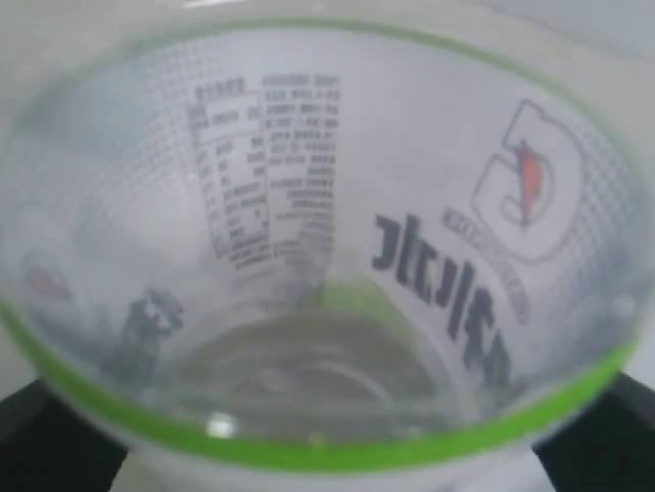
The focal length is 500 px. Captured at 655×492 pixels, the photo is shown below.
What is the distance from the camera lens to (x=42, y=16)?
1.272ft

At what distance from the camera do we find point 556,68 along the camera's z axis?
374mm

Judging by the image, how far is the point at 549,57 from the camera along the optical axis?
385 millimetres

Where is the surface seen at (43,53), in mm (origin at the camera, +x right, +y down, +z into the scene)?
(-194, -118, 350)

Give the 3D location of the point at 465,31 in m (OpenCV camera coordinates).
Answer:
(0.112, -0.157, 0.410)

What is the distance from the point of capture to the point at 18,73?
331mm

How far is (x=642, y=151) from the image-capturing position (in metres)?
0.302

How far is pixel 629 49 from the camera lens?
0.397 meters

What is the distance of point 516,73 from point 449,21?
116mm

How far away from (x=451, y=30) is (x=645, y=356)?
11.76 inches

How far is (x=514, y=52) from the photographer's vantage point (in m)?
0.389

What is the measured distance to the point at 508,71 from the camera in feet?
1.093

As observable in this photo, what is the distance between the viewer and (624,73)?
1.225 ft

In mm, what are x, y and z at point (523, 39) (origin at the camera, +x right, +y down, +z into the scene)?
(157, -149, 406)
